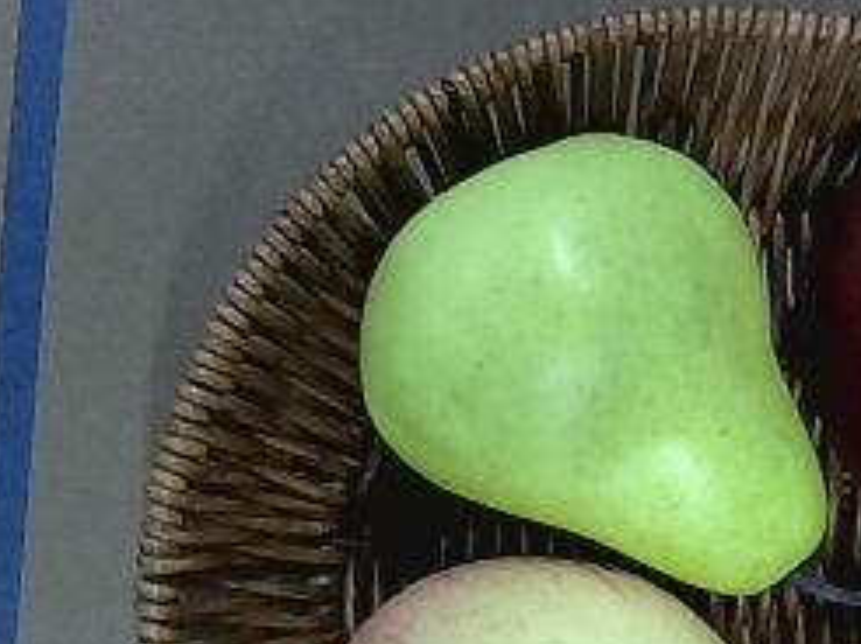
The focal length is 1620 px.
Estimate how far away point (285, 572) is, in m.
0.33
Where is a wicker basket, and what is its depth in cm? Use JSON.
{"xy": [288, 526], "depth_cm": 32.1}
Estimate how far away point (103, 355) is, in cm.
34.2
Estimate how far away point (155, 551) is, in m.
0.30
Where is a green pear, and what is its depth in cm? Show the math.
Location: (568, 344)
Edge pixels: (511, 157), (628, 553)
Size in the image = √((628 - 511)² + (553 - 157)²) = 413 px
Actual size ≈ 7.3 cm
Depth = focal length × actual size / size in the image = 1620 × 7.3 / 413 = 28.6 cm
